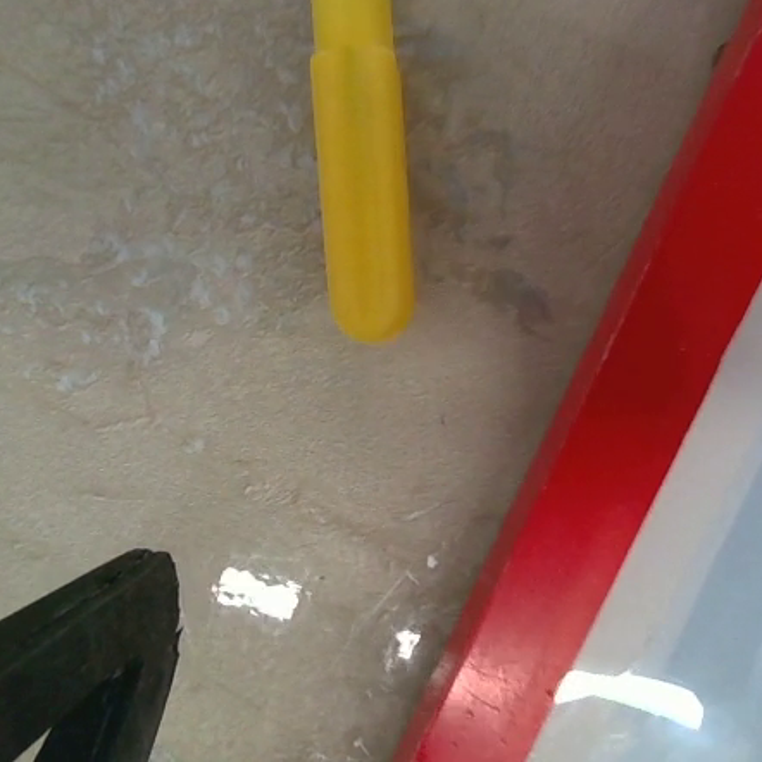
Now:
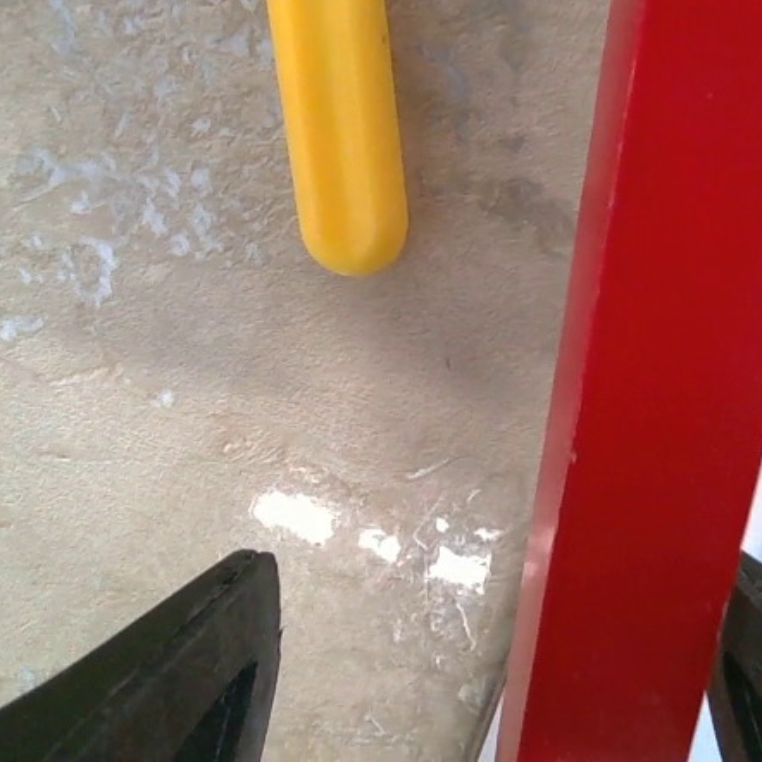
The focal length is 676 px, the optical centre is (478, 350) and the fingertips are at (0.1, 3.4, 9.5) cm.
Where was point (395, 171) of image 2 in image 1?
[408, 261]
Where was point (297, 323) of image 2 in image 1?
[316, 383]
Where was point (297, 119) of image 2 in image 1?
[334, 220]
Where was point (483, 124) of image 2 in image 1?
[477, 227]
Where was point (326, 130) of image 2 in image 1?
[357, 228]
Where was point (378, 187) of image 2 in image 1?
[395, 273]
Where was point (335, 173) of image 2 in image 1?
[362, 262]
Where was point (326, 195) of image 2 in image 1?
[354, 279]
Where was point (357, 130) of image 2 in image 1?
[381, 229]
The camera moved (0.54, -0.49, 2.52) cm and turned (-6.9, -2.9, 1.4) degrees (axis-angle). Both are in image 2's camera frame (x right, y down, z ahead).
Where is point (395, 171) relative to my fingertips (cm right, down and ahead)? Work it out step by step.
Match in image 1: (408, 261)
Lens distortion: small
With the camera's turn undone = (408, 261) rotated by (6.9, 2.9, -1.4) degrees = (438, 178)
Parallax in x = 438 − 395 = 43 px
Pixels from centre = 438 − 478 = -40 px
Depth = (focal length × move right − pixels from centre × move ahead) ÷ parallax = (676 × 0.54 − (-40) × 2.52) ÷ 43 = (365.04 − (-100.8)) ÷ 43 = 465.84 ÷ 43 = 10.8 cm
Right of the camera = (x − centre x) × depth ÷ focal length = (395 − 478) × 10.8 ÷ 676 = -1.3 cm
Down from the camera = (y − centre y) × depth ÷ focal length = (171 − 350) × 10.8 ÷ 676 = -2.9 cm
From the fingertips = (right, down, depth) − fingertips = (-1.3, -2.9, 10.8) − (0.1, 3.4, 9.5) = (-1.4, -6.3, 1.3) cm
Would closing now pinch that exact spot? no
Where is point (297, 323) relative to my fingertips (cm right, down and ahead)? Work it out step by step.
Match in image 1: (316, 383)
Lens distortion: small
With the camera's turn undone = (316, 383) rotated by (6.9, 2.9, -1.4) degrees = (352, 305)
Parallax in x = 352 − 297 = 55 px
Pixels from centre = 352 − 478 = -126 px
Depth = (focal length × move right − pixels from centre × move ahead) ÷ parallax = (676 × 0.54 − (-126) × 2.52) ÷ 55 = (365.04 − (-317.52)) ÷ 55 = 682.56 ÷ 55 = 12.4 cm
Right of the camera = (x − centre x) × depth ÷ focal length = (297 − 478) × 12.4 ÷ 676 = -3.3 cm
Down from the camera = (y − centre y) × depth ÷ focal length = (323 − 350) × 12.4 ÷ 676 = -0.5 cm
From the fingertips = (right, down, depth) − fingertips = (-3.3, -0.5, 12.4) − (0.1, 3.4, 9.5) = (-3.4, -3.9, 2.9) cm
Would closing now pinch that exact spot? no
